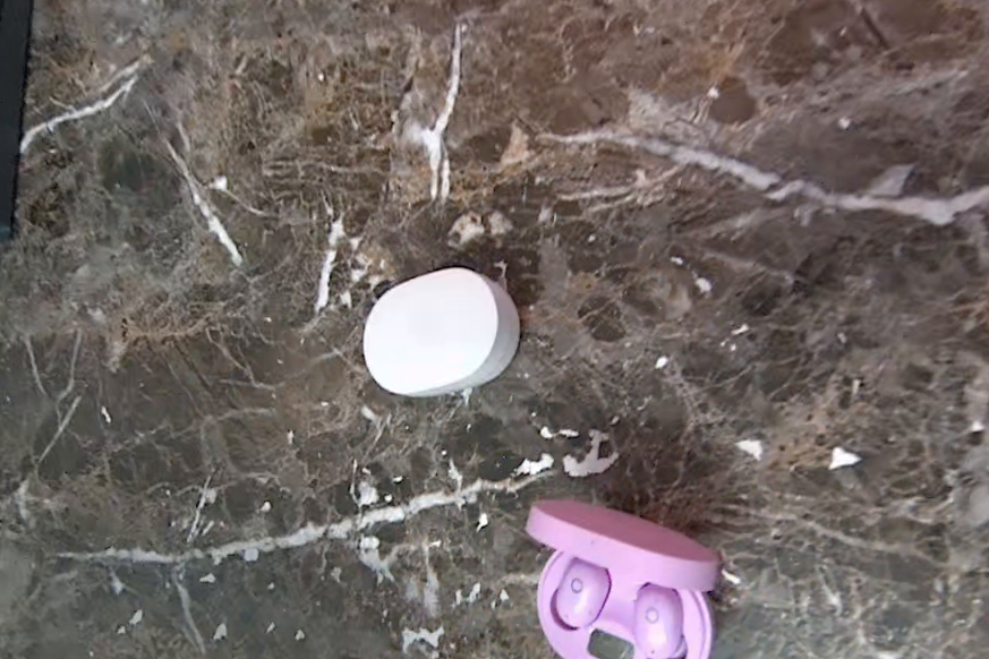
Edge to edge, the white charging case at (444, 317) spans 4.2 centimetres.
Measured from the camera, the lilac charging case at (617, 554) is 21.3 centimetres away.
